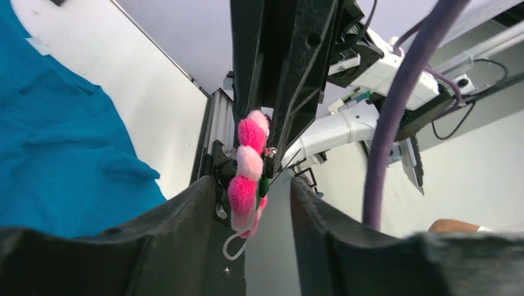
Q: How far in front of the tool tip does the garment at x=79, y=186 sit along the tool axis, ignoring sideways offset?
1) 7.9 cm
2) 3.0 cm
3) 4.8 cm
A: 1
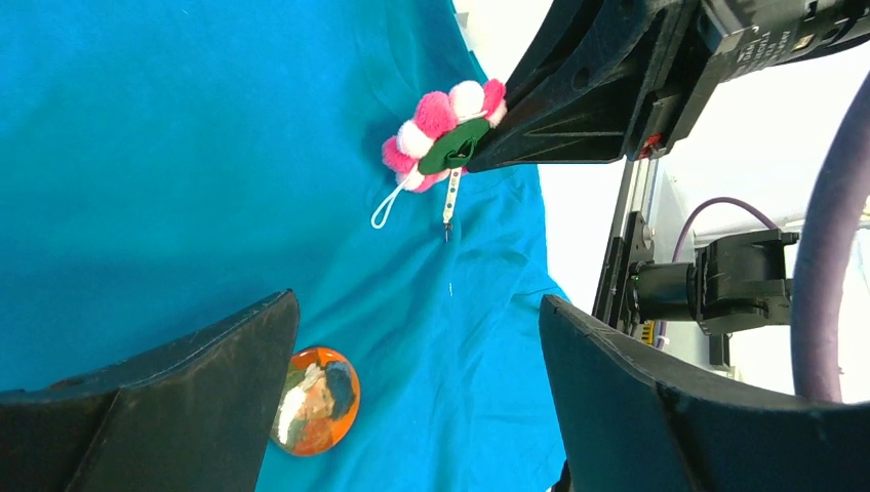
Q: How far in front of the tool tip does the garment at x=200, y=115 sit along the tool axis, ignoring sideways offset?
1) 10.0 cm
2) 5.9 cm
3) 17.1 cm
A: 2
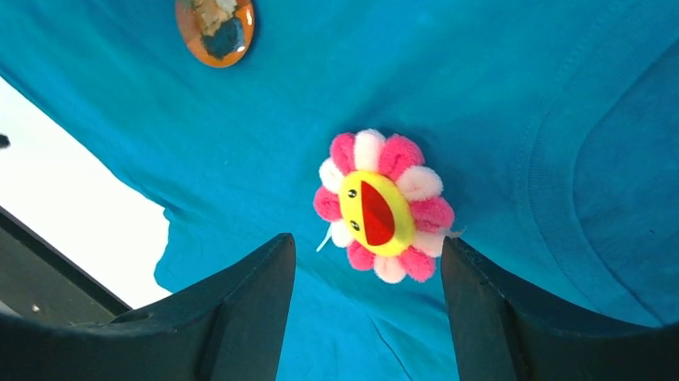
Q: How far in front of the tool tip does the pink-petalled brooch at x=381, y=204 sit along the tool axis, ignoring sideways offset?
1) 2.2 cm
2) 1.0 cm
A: 1
